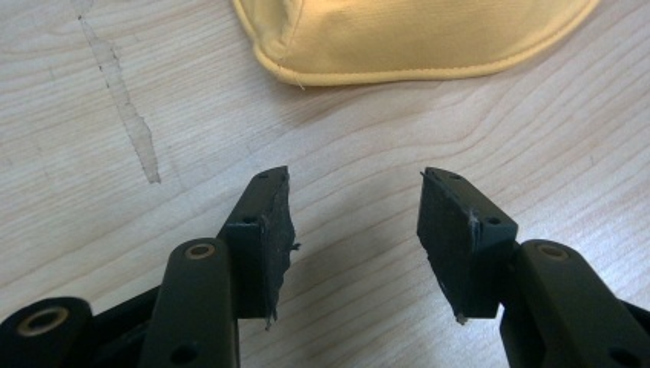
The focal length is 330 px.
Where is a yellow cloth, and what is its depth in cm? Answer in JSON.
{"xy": [330, 42], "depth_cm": 11.4}
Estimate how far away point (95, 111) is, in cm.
14.5
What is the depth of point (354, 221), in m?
0.127
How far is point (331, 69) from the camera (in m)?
0.124
